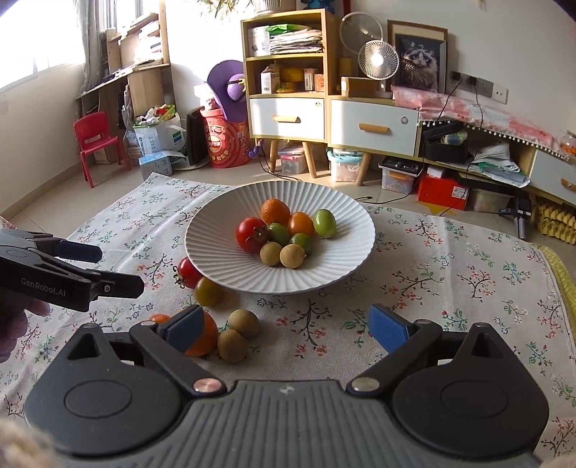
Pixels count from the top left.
<question>How far back from the lens is the spot at pixel x=130, y=310? I need it in metres. Answer in JSON.</question>
<answer>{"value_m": 0.250}</answer>
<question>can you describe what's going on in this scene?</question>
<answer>a wide pale bowl with ridged sides sits on a table covered with a floral cloth, holding small round tomato-like fruits in red, orange, green and brown, with more of them lying on the cloth nearby. black gripper parts show at the bottom and another black device reaches in from the left. behind the table is a room with shelves, drawers, fans, storage boxes and a small red chair.</answer>
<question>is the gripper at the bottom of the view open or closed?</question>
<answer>it's open</answer>
<question>Give me the direct distance from the red tomato located at x=251, y=234 to the red chair located at x=95, y=140. I need it in metres. Answer in JSON.</question>
<answer>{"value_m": 2.040}</answer>
<question>Which one is deeper in the image, the red chair located at x=95, y=140 or the dark olive tomato located at x=208, y=292? Answer in JSON.</question>
<answer>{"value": "red chair"}</answer>
<question>What's the length of the vector from the spot at pixel x=169, y=170 to the spot at pixel x=89, y=318? I need it in metres. Answer in JSON.</question>
<answer>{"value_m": 1.339}</answer>
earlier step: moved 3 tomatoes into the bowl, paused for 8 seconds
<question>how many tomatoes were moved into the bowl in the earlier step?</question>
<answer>3 tomatoes were moved into the bowl.</answer>
